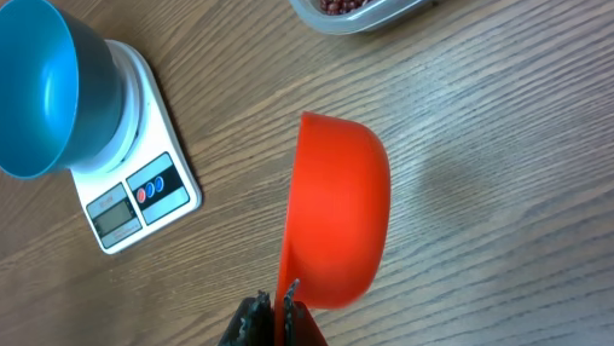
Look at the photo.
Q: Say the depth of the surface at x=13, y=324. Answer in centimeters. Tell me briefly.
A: 53.0 centimetres from the camera.
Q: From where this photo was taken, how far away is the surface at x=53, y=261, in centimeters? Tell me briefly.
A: 48.9 centimetres from the camera.
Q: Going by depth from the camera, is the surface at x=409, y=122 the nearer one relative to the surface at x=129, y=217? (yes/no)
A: yes
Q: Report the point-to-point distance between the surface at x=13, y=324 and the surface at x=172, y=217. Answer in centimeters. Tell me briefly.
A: Around 36.2 centimetres.
